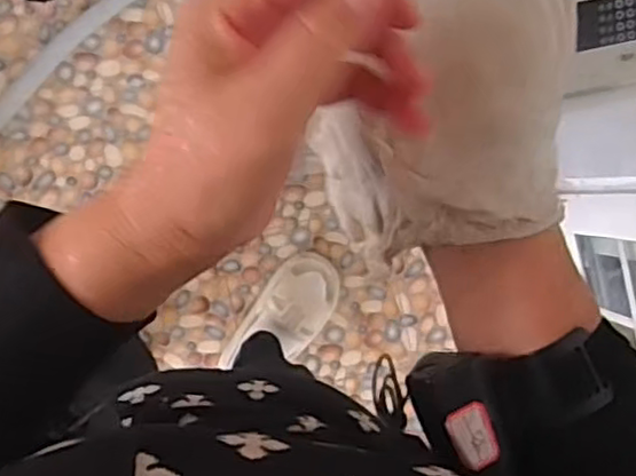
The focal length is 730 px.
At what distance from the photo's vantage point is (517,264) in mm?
331

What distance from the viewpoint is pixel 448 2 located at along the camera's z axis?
1.050ft

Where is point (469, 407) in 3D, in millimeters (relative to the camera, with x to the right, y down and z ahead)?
(67, 74, 320)

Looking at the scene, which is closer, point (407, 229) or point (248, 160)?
point (248, 160)

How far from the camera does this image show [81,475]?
0.774 feet

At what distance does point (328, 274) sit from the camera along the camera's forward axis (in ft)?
4.416

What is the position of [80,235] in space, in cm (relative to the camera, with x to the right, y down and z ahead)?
(-8.6, -0.2, 27.6)

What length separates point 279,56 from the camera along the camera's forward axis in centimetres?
23.7

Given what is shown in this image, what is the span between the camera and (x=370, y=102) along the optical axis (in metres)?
0.303

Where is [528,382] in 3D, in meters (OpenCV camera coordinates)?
(0.097, 0.066, 0.329)

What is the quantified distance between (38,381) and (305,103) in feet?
0.509

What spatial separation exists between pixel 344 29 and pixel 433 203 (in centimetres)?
11.8

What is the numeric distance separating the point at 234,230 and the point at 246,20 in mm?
75

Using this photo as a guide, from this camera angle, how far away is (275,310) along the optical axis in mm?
1283

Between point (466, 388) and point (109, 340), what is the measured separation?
15.5cm

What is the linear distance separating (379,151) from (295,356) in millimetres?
1049

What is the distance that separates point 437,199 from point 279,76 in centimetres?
12.0

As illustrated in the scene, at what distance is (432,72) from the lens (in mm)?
321

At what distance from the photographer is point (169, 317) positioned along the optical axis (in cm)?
137.9
